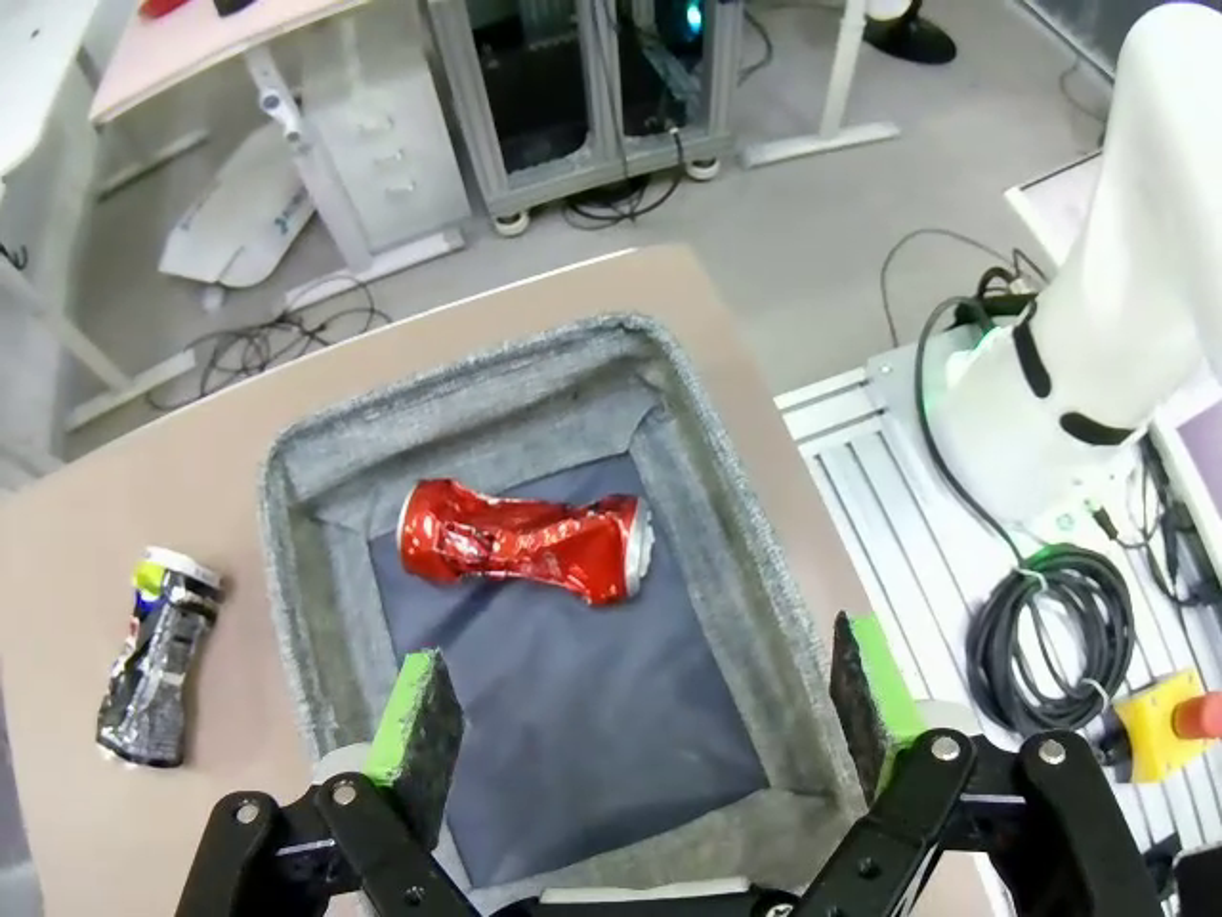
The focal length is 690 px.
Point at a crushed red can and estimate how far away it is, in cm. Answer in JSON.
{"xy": [518, 541], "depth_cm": 33.6}
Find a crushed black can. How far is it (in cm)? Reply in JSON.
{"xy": [163, 648], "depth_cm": 32.3}
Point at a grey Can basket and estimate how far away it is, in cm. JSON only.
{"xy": [287, 556], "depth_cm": 31.2}
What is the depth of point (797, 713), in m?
0.327
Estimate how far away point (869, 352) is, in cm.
142.1
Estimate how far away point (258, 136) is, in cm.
168.0
